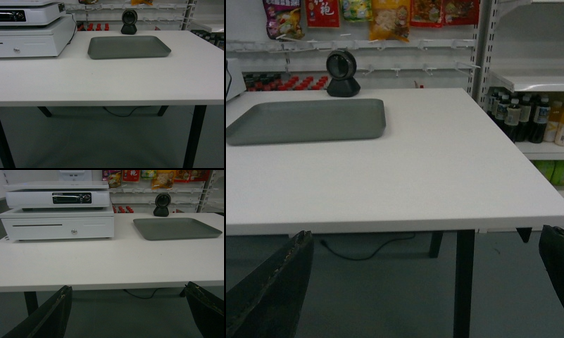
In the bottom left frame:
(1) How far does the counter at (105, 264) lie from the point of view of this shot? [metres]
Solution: 0.41
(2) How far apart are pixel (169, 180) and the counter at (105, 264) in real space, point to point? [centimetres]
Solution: 117
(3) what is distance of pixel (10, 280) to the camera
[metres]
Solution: 0.35
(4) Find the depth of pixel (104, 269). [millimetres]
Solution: 391
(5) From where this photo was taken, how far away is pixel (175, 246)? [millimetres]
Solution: 523
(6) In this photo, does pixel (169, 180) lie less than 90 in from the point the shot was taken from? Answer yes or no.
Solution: yes
